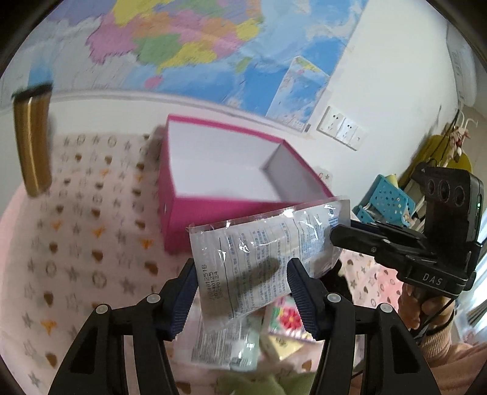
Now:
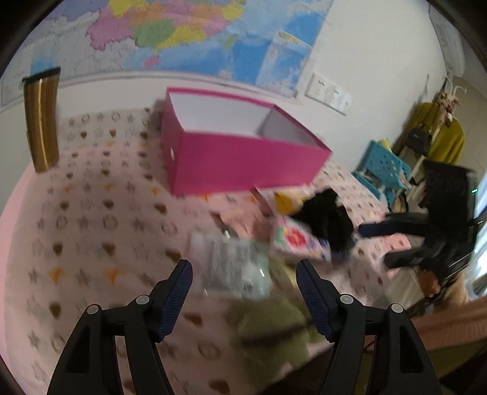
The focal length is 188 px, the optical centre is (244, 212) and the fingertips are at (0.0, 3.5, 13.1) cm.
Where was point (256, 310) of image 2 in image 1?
[244, 389]
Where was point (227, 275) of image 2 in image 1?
[216, 350]
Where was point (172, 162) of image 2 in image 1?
[165, 218]
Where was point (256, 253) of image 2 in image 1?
[247, 328]
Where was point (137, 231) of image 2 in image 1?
[126, 295]
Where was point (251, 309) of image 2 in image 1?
[239, 387]
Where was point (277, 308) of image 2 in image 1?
[265, 391]
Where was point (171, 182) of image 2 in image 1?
[164, 236]
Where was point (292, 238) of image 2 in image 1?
[286, 320]
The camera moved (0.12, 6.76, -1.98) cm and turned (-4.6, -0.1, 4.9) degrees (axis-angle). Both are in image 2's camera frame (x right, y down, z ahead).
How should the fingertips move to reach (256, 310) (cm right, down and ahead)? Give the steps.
In image 1: (244, 389)
Lens distortion: too large to triangulate
Estimated depth ≈ 14.6 cm
Right of the camera ≈ 1.0 cm
Down from the camera ≈ 8.5 cm
From the fingertips = (right, down, depth) − fingertips = (1.0, 8.5, 14.6) − (0.0, 3.5, 13.1) = (1.0, 5.0, 1.5) cm
If I closed now, would that point be between the fingertips? no
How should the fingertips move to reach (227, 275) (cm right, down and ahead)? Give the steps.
In image 1: (216, 350)
Lens distortion: too large to triangulate
Estimated depth ≈ 18.8 cm
Right of the camera ≈ -1.7 cm
Down from the camera ≈ 6.6 cm
From the fingertips = (right, down, depth) − fingertips = (-1.7, 6.6, 18.8) − (0.0, 3.5, 13.1) = (-1.7, 3.1, 5.7) cm
If I closed now, would that point be between the fingertips? no
